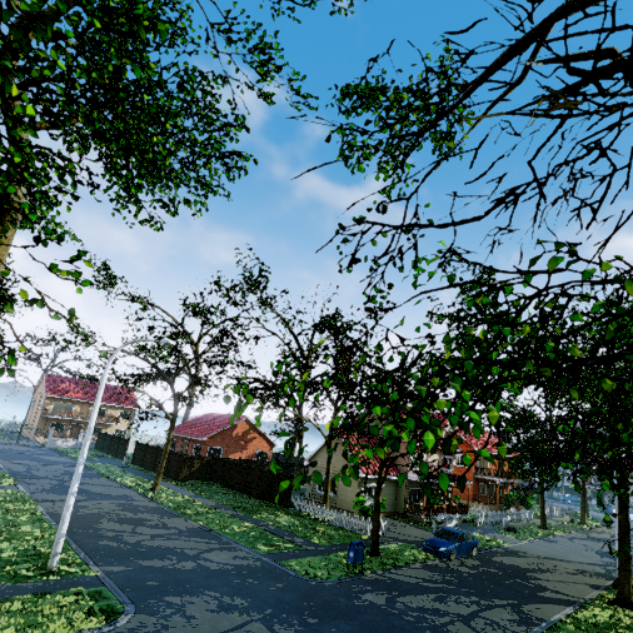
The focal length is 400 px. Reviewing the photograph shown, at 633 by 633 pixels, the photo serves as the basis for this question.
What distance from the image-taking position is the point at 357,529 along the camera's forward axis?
24.5 metres

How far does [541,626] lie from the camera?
13834mm

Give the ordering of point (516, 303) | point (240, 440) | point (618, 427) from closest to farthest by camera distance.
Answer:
point (516, 303)
point (618, 427)
point (240, 440)

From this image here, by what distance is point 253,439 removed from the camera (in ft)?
171

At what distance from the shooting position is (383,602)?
14.5 meters

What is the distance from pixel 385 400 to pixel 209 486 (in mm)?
36655

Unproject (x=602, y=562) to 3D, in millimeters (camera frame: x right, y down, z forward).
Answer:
(20053, 17269, 25508)

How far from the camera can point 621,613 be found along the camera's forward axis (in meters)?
15.8

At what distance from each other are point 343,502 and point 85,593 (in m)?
21.4

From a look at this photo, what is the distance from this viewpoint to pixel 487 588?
17363 mm

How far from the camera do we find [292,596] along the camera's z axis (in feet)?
46.6

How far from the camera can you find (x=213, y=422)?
52723 millimetres

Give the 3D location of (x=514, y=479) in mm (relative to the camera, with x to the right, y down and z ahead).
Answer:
(24282, 20047, 45849)

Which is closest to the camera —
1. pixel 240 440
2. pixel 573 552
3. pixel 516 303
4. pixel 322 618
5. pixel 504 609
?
pixel 516 303

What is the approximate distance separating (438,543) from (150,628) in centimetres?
1637

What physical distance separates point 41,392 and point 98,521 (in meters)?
54.1

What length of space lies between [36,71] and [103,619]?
1321cm

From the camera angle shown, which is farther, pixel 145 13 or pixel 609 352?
pixel 609 352

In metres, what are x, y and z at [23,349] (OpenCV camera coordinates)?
(-4.58, 0.57, 6.62)

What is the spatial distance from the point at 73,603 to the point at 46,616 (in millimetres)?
996

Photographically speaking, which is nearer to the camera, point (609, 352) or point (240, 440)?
point (609, 352)

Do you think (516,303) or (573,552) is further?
(573,552)

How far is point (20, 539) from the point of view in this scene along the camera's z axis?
16.8 metres
